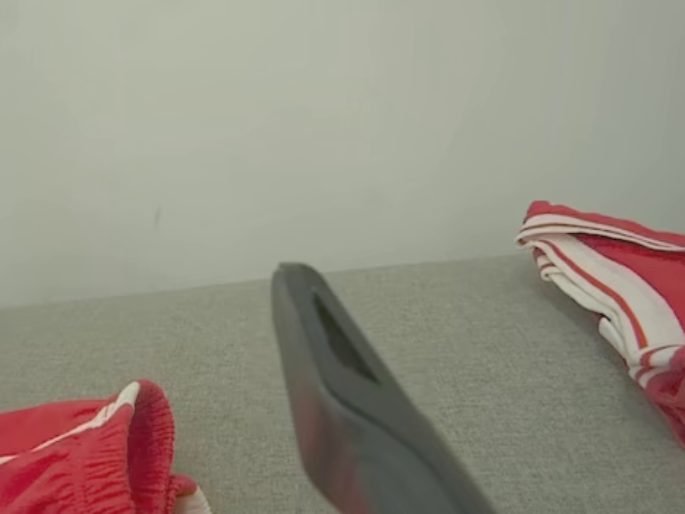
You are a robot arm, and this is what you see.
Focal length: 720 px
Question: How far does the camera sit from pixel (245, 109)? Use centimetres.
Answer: 58.5 cm

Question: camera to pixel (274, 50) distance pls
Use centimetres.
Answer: 57.0 cm

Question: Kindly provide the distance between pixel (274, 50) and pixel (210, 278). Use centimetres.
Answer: 20.4 cm

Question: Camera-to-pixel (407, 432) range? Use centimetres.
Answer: 8.5 cm

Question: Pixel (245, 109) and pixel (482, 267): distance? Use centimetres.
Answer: 23.3 cm

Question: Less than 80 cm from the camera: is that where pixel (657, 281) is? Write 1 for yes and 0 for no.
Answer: 1

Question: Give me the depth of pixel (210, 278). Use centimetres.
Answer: 63.6 cm

